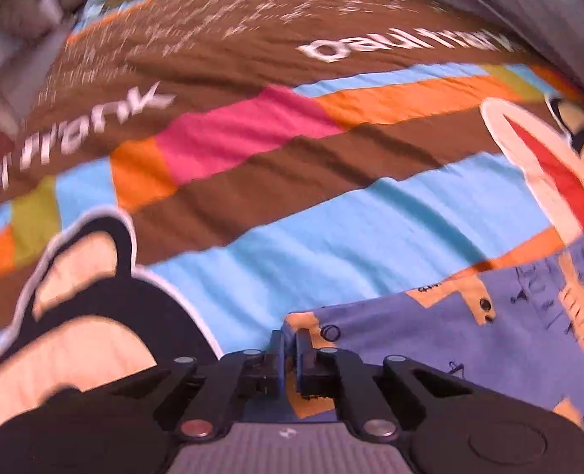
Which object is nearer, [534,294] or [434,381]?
[434,381]

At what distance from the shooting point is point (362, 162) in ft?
0.743

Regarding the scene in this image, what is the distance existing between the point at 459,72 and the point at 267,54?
0.236 meters

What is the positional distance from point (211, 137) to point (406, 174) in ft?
0.539

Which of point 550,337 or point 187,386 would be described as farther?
point 550,337

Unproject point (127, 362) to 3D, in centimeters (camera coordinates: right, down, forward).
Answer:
(-9.7, 7.3, 15.4)

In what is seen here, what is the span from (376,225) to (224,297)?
0.347 feet

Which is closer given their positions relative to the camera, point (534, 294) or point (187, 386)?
point (187, 386)

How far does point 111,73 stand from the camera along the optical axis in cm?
37.3

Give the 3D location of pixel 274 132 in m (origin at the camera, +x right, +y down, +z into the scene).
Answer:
(-0.014, -0.089, 0.252)

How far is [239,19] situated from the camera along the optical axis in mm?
433

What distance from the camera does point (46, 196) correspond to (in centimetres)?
23.9

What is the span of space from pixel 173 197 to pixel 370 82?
0.225 m

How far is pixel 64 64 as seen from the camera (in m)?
0.468

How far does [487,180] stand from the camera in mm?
214

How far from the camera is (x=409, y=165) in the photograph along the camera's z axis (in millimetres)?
223

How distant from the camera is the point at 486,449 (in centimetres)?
4.1

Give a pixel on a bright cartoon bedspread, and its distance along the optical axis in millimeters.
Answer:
(327, 239), 195 millimeters
